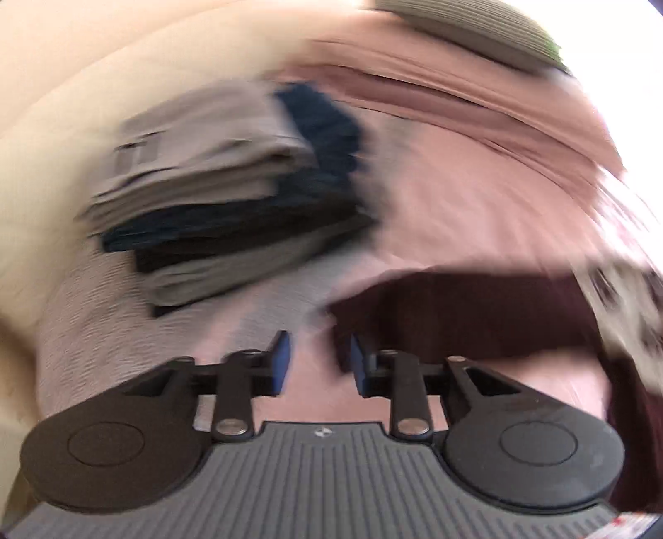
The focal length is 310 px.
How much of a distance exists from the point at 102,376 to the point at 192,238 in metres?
0.208

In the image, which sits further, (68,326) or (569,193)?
(569,193)

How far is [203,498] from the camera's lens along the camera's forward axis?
3.8cm

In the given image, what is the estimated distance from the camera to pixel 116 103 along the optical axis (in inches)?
14.69

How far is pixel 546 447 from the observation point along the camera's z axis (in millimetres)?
44

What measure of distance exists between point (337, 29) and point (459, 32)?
25.6 cm

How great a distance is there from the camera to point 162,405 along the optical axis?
6.3 cm

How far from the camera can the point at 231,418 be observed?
63 mm

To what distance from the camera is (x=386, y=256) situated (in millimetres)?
345

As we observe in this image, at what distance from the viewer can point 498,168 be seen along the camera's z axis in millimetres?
422

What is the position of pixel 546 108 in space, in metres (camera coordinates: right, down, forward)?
(0.385, -0.273, 0.379)

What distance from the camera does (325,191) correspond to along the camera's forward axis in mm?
280

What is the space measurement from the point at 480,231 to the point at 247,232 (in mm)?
285

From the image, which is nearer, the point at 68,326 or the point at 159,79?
the point at 68,326

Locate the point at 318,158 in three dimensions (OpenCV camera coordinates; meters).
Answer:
(-0.006, -0.098, 0.272)

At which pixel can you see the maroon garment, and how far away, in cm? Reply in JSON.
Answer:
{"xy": [477, 319], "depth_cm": 29.5}

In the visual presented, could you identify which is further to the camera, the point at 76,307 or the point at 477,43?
the point at 477,43

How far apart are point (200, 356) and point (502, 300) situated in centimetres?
33.0
